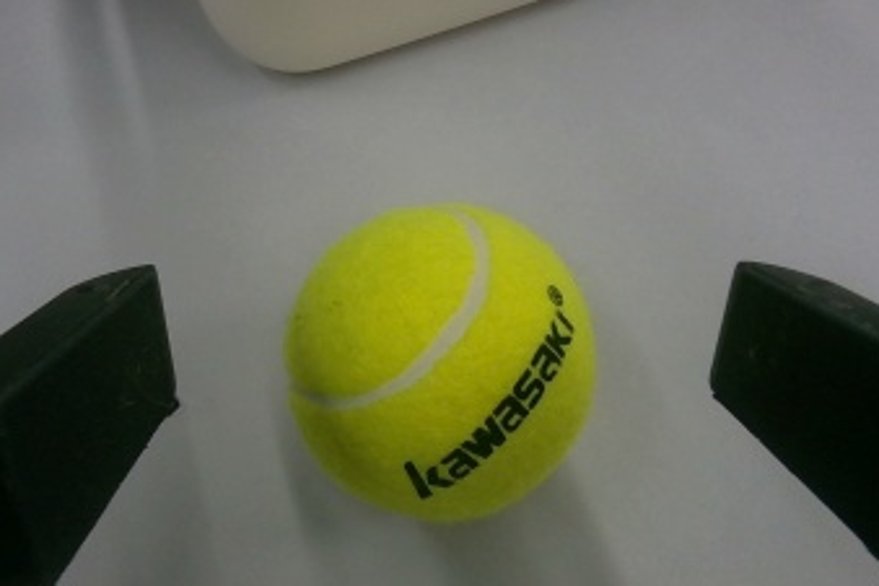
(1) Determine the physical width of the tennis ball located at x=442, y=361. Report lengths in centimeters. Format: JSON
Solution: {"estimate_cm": 6.0}
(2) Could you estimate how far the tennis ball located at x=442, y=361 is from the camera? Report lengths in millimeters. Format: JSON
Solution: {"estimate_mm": 94}
